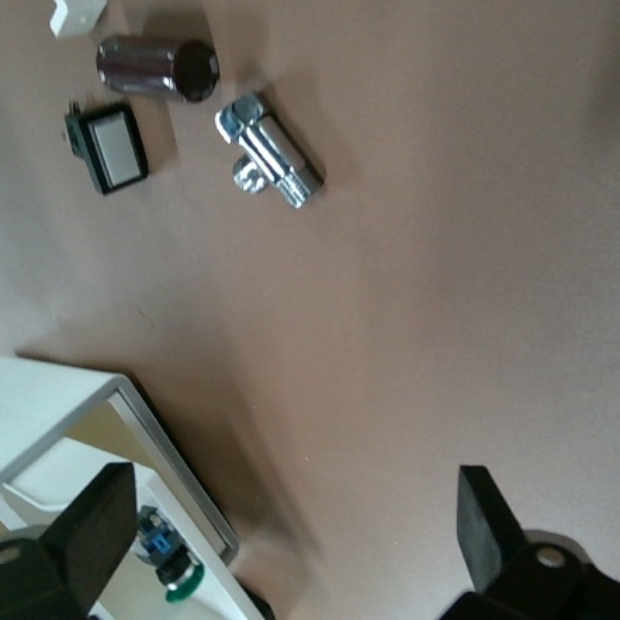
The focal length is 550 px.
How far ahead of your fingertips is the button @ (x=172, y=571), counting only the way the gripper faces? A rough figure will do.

The button @ (x=172, y=571) is 11 inches ahead.

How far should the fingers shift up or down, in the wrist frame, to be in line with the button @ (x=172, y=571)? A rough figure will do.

Move 8 inches down.

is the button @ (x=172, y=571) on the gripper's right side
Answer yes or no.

no

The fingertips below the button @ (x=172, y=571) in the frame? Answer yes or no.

No.

